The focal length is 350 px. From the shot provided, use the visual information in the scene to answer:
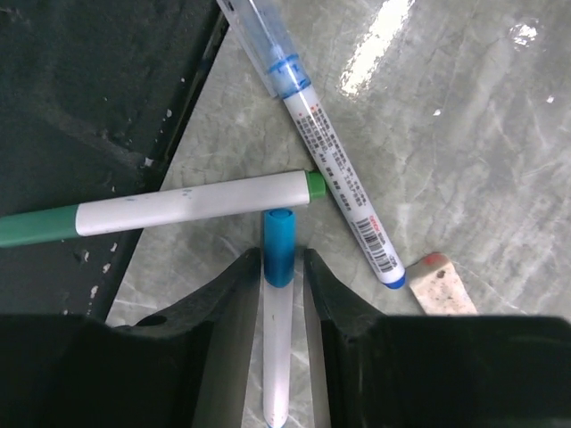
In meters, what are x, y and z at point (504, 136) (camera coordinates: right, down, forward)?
(0.084, -0.030, 0.138)

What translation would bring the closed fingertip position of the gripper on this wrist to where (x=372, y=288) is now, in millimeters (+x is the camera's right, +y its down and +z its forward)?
(42, 17, 13)

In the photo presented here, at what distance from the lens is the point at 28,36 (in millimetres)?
112

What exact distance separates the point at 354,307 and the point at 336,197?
0.190 feet

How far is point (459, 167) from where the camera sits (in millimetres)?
142

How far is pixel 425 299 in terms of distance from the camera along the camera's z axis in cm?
15.2

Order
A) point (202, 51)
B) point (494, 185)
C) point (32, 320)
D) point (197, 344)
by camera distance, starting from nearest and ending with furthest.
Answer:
point (32, 320) → point (197, 344) → point (202, 51) → point (494, 185)

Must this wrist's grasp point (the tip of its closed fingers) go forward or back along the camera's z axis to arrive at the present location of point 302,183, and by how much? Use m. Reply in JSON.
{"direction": "back", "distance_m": 0.019}

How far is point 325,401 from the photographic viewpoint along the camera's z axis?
67 mm

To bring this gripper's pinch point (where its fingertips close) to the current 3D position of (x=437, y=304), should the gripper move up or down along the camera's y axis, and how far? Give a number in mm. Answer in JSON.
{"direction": "down", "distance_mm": 22}

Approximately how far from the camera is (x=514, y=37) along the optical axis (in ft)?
0.406

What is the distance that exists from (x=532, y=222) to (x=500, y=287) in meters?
0.035

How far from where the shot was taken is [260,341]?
169 millimetres

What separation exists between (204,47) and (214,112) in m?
0.022

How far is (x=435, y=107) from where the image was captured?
13.2 centimetres

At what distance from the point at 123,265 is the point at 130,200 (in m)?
0.035

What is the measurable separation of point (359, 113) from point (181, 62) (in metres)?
0.066

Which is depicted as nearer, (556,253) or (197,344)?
(197,344)

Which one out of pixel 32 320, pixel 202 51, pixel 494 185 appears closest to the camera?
pixel 32 320

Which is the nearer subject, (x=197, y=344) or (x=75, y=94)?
(x=197, y=344)

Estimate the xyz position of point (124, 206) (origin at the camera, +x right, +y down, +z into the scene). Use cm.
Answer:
(-6.2, -0.2, 12.9)

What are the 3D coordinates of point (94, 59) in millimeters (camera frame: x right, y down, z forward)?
(-66, -51, 116)

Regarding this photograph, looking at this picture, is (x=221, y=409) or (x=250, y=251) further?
(x=250, y=251)

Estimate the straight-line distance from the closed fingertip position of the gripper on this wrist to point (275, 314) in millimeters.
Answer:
27

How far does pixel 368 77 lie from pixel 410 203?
54mm

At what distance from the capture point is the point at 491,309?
172mm

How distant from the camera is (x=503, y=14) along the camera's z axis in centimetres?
12.1
